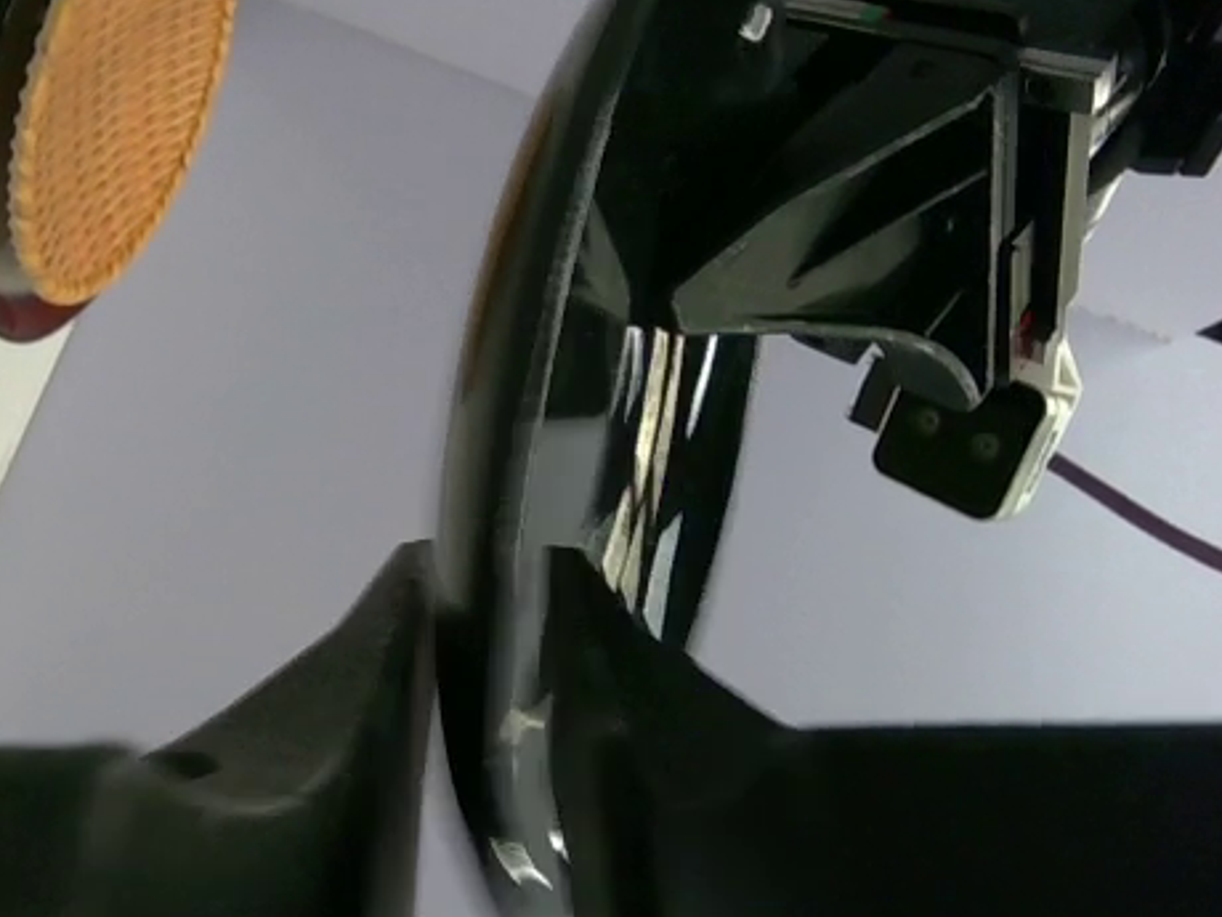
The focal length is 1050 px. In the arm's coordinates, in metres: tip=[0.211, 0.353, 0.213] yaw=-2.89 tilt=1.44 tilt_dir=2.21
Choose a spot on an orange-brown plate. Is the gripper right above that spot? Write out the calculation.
Orange-brown plate: pixel (131, 59)
Where the gripper would land: left of the picture
Error right in the picture: about -0.014 m (measured parallel to the ground, though from here the point appears right of the landing spot)
Error up in the picture: about -0.302 m
Picture right, in the arm's axes = (cos(yaw), sin(yaw)) = (cos(-2.89), sin(-2.89)) = (-0.969, -0.249)
Picture up, in the arm's axes = (-sin(yaw), cos(yaw)) = (0.249, -0.969)
Move = error right * picture right + error up * picture up = -0.014 * (-0.969, -0.249) + (-0.302) * (0.249, -0.969) = (-0.062, 0.296) m
Goal = tip + move = (0.211, 0.353) + (-0.062, 0.296) = (0.149, 0.649) m
Distance to move = sqrt((-0.062)^2 + 0.296^2) = 0.302 m
Lined up (within 0.02 m)? 0.302 >= 0.02, so no
